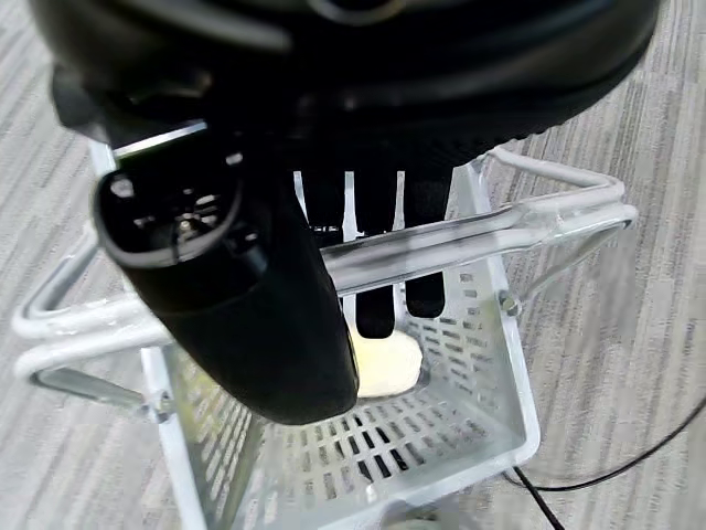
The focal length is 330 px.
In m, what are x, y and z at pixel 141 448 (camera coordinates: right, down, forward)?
(-0.385, 0.313, 0.604)

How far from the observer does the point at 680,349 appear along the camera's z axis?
22.99 inches

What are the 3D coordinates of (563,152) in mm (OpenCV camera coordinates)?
(452, -266, 714)

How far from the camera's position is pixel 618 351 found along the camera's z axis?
0.59m

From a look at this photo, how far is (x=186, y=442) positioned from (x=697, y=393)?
0.79 m

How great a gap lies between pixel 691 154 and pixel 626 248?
0.901 ft

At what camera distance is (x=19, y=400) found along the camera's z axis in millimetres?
654

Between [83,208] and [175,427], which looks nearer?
[175,427]

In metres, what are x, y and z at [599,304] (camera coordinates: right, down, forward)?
(0.458, 0.051, 0.618)

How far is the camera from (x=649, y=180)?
679 millimetres

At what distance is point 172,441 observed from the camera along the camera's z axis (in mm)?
226

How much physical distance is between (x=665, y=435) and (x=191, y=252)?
787mm

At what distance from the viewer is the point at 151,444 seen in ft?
1.99

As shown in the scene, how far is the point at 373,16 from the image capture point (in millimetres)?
45

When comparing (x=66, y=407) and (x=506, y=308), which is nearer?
(x=506, y=308)

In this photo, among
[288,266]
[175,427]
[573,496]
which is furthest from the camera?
[573,496]

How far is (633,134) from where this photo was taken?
71.0 cm

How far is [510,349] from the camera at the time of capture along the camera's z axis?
0.27 metres

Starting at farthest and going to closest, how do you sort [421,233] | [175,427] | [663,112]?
1. [663,112]
2. [175,427]
3. [421,233]

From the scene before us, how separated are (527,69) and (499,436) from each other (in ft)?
1.03

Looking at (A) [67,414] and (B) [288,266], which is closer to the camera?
(B) [288,266]

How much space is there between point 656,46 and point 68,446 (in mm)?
1529

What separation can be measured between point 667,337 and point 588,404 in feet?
0.64
